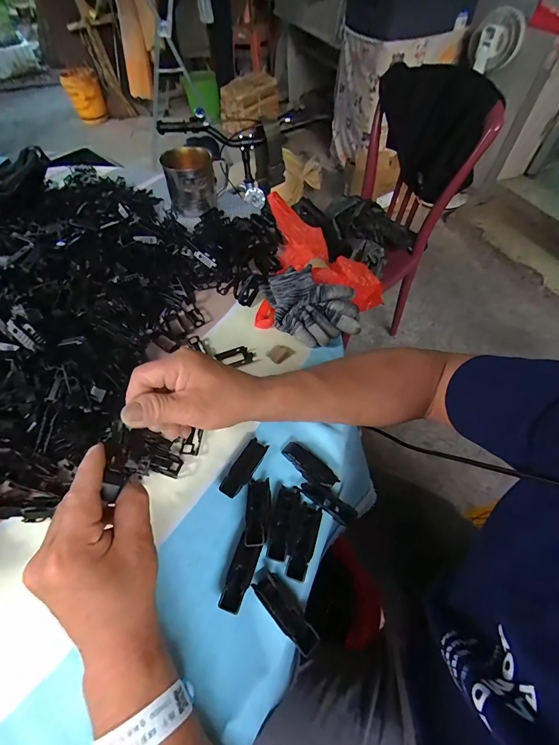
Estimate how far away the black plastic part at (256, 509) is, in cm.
32.6
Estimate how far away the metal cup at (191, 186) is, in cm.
62.9
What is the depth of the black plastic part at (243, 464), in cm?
35.8
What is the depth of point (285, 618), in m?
0.28
